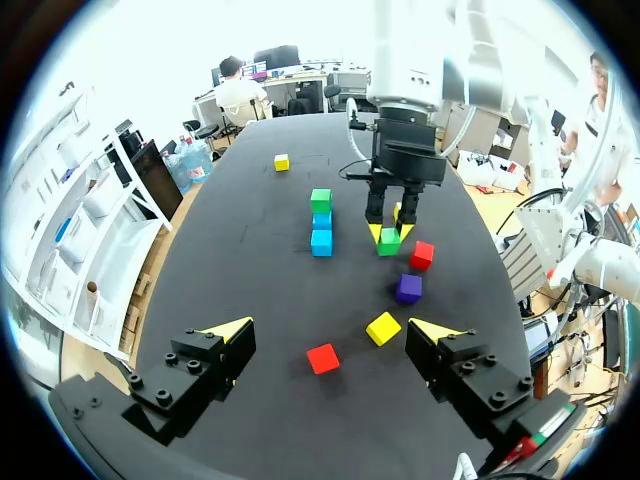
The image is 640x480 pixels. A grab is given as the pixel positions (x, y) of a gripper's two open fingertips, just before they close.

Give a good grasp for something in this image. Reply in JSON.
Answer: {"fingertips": [[306, 246], [337, 247]]}

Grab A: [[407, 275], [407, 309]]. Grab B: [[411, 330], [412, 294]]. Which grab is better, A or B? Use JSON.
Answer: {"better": "A", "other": "finger_hits_object"}

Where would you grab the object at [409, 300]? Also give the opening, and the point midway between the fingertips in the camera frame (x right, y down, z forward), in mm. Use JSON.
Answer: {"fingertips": [[388, 289], [423, 294]], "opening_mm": 54, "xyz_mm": [110, 68, 285]}

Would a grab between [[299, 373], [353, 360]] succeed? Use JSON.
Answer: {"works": true}

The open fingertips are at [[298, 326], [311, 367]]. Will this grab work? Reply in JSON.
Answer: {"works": false, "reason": "finger_hits_object"}

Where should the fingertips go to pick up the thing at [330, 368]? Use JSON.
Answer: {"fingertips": [[305, 368], [343, 352]]}

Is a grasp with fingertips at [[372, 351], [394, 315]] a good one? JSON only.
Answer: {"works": true}

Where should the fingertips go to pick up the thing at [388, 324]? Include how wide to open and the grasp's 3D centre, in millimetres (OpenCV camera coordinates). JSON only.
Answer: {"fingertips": [[365, 344], [396, 319]], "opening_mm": 54, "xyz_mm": [68, 113, 253]}

